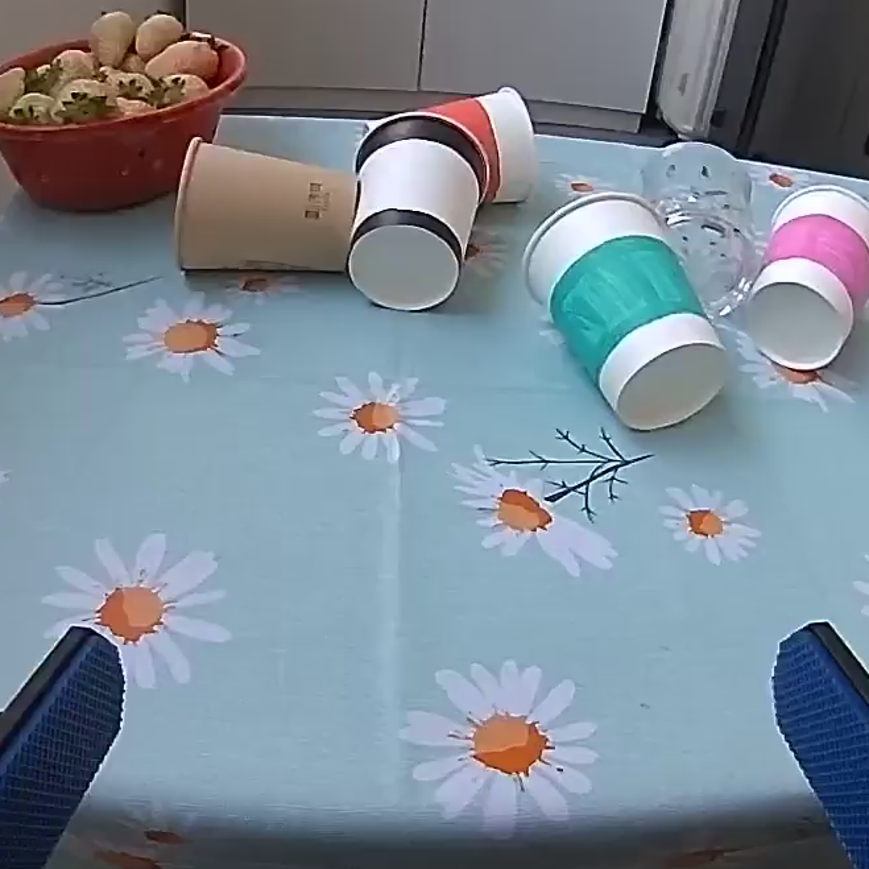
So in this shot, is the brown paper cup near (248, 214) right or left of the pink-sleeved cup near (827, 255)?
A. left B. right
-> A
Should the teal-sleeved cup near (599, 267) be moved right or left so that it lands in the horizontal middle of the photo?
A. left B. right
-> A
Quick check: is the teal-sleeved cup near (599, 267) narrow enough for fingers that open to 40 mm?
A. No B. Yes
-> A
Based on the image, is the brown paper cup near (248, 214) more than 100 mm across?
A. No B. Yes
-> A
